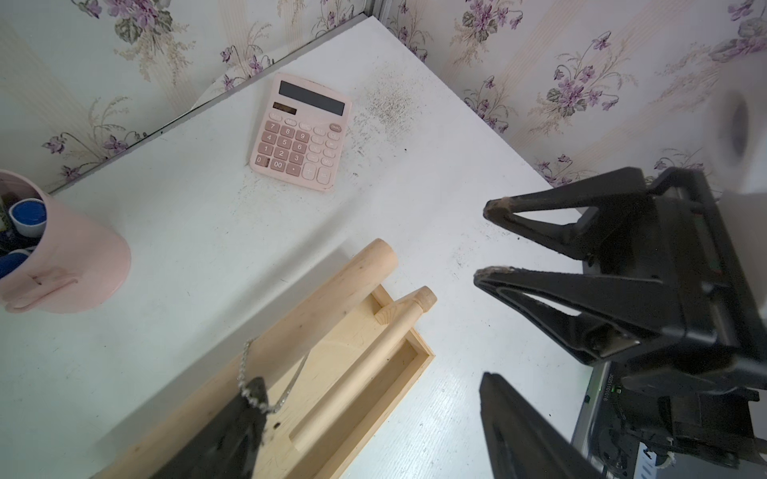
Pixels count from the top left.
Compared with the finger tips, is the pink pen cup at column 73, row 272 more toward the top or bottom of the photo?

The pink pen cup at column 73, row 272 is nearer the top of the photo than the finger tips.

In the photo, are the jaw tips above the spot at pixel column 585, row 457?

Yep.

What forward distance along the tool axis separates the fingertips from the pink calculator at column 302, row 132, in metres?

0.357 metres or so.

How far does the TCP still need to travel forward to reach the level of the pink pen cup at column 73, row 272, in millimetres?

Looks like 133 millimetres.

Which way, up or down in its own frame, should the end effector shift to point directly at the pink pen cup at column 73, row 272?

Move down.

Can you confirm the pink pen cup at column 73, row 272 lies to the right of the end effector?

nope

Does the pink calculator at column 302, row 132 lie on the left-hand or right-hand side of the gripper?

Left, that's it.

